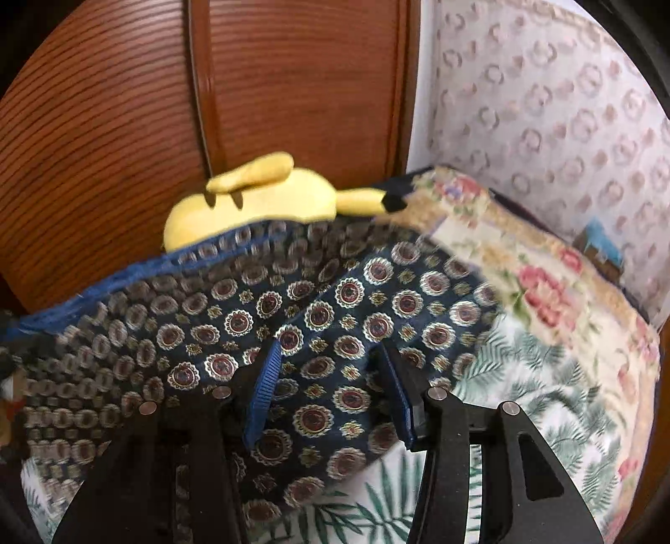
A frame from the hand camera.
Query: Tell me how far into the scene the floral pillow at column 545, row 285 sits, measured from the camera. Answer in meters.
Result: about 0.584 meters
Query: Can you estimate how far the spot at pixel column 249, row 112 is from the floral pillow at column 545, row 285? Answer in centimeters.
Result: about 95.0 centimeters
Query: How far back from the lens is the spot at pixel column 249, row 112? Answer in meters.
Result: about 0.502 meters
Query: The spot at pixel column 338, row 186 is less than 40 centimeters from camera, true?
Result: no
